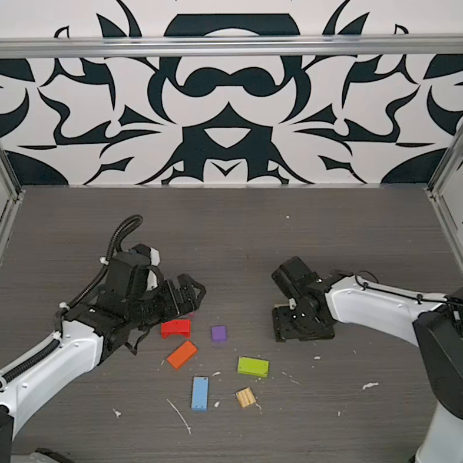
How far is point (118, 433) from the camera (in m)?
0.84
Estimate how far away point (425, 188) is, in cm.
126.1
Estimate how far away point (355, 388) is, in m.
0.88
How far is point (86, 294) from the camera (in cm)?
68.5
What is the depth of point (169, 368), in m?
0.90
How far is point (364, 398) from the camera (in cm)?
87.3
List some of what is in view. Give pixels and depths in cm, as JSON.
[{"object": "red rectangular block", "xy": [181, 326], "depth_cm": 93.7}, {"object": "small natural wood block", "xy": [245, 396], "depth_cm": 86.0}, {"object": "orange rectangular block", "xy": [186, 350], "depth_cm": 92.7}, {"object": "lime green block", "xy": [247, 366], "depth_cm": 90.1}]
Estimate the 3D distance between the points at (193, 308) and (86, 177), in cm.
65.7
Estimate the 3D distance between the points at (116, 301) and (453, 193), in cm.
102.9
